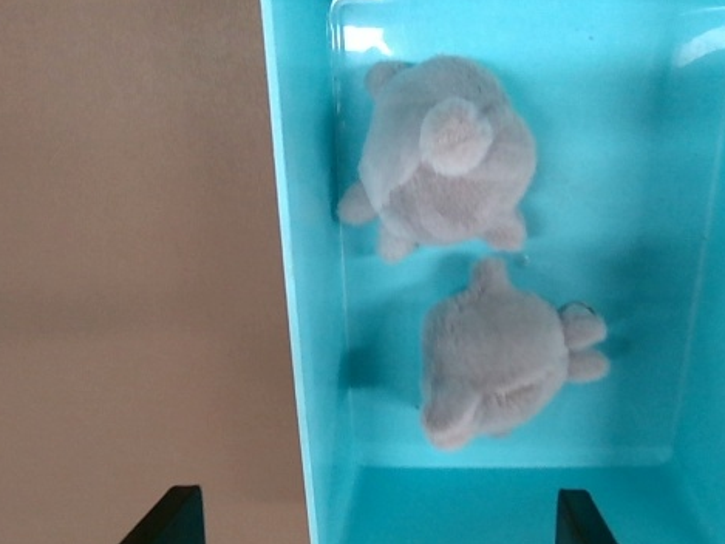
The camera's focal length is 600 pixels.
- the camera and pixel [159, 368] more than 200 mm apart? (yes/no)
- Yes.
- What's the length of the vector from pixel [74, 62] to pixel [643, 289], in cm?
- 35.6 cm.
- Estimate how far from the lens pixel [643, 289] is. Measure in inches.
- 14.1 in.
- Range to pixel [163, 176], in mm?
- 366 mm.
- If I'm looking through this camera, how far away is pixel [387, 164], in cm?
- 28.9 cm.
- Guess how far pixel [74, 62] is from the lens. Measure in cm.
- 35.0 cm.
